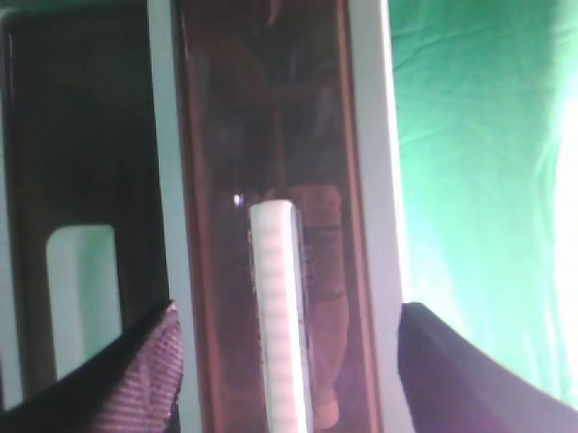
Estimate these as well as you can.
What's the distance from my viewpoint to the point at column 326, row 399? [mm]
194 millimetres
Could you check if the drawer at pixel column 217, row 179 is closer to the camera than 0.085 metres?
Nope
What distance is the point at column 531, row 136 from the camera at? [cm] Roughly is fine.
39 centimetres
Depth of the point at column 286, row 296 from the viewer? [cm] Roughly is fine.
19 centimetres
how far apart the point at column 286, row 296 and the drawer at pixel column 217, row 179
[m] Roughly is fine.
0.06 metres
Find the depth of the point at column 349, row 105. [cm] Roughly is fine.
19 centimetres
